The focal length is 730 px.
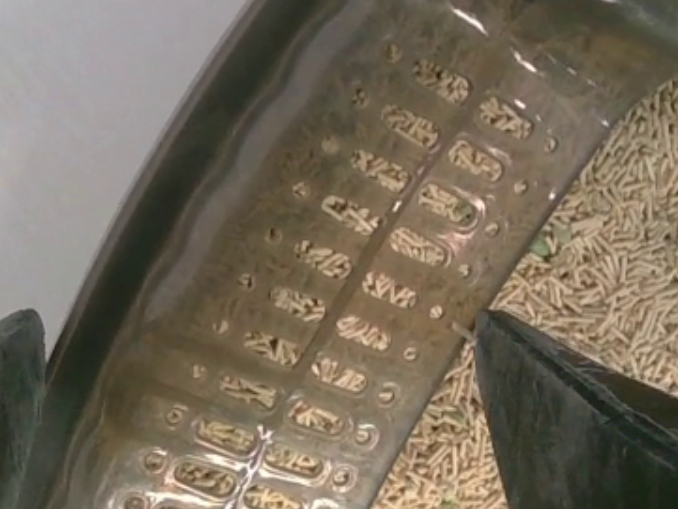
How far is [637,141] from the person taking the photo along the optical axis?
0.683 ft

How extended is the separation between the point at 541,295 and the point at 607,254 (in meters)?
0.022

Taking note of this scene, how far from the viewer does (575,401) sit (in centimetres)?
10.4

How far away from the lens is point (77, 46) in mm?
187

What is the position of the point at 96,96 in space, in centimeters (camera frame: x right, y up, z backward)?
(-6.5, 4.3, -19.1)

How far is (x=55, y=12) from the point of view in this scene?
0.606ft

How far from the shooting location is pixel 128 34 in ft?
0.622

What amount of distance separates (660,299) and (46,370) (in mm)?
173

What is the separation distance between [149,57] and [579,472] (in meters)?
0.147

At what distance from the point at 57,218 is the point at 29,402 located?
75 mm

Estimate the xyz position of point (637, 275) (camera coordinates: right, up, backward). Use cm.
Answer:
(8.6, -0.6, -22.0)

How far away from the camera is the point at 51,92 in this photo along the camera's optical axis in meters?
0.188

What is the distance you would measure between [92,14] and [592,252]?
6.04 inches

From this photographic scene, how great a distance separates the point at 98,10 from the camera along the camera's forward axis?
187 mm

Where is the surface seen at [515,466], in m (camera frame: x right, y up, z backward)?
(0.030, -0.037, -0.130)

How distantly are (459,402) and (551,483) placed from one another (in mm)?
105

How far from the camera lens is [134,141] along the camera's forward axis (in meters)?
0.195

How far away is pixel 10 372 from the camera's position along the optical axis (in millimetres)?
123
